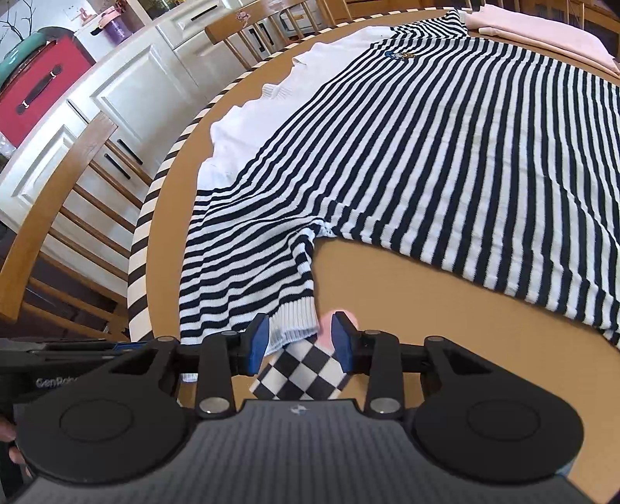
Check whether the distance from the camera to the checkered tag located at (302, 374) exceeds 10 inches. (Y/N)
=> N
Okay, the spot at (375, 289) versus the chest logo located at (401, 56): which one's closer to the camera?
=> the spot at (375, 289)
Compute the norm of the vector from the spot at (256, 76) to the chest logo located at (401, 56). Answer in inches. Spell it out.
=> eleven inches
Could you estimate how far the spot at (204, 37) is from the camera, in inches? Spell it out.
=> thirty-four inches
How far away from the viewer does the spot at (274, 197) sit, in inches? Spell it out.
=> ten inches
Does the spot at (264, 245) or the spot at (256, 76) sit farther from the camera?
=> the spot at (256, 76)
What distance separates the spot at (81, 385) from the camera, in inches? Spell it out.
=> two inches
